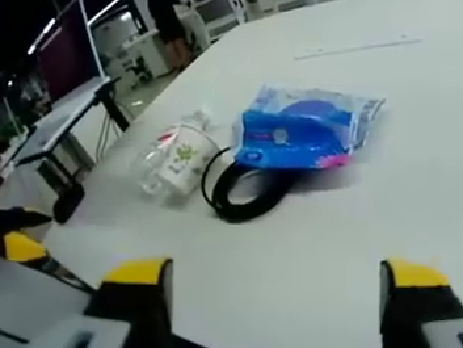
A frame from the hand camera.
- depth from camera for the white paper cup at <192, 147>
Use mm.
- The white paper cup at <192, 147> sits about 346 millimetres away.
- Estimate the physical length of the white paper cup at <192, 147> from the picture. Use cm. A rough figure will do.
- close to 8 centimetres
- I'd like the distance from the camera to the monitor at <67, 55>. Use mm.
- Depth: 572 millimetres.
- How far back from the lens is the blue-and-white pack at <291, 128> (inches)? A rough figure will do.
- It's 13 inches away.
